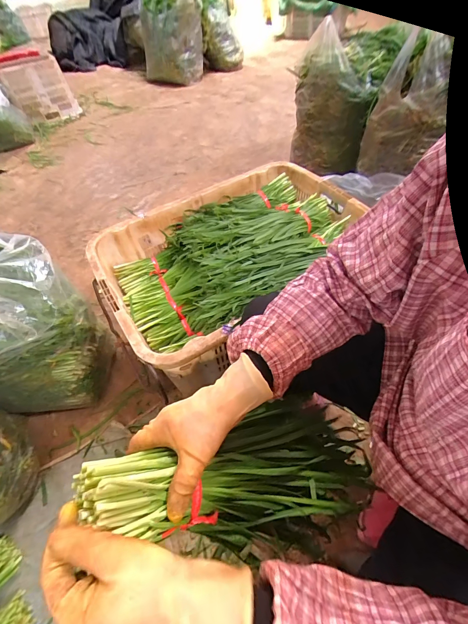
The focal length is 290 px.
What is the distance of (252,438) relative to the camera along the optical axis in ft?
1.256

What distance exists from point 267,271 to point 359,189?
2.118 ft

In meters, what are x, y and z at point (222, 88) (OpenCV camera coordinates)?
(-0.087, -1.645, 2.166)

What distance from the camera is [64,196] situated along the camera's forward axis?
148.7cm

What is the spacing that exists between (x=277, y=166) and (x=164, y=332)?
0.615 m

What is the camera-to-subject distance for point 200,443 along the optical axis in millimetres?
304

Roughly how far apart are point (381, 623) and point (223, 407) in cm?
20.5

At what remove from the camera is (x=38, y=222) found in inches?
54.78

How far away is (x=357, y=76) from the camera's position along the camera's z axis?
3.520 feet

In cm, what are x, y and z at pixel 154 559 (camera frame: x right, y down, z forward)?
(-6.2, 19.3, 23.0)

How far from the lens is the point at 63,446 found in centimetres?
80.0

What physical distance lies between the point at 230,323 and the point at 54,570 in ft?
1.358

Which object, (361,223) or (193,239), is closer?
(361,223)

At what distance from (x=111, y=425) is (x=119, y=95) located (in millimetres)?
2523

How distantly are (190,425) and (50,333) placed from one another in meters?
0.511

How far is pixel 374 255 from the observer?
1.029 feet

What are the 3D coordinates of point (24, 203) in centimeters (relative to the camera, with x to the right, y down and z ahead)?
(-108.5, -56.5, 152.9)

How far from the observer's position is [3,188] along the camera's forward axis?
5.303 ft

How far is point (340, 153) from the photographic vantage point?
4.018 ft

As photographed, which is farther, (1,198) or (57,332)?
(1,198)

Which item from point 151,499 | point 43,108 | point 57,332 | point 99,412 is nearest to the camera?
point 151,499

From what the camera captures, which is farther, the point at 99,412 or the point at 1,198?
the point at 1,198

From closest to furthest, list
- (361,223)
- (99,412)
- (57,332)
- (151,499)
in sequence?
1. (151,499)
2. (361,223)
3. (57,332)
4. (99,412)
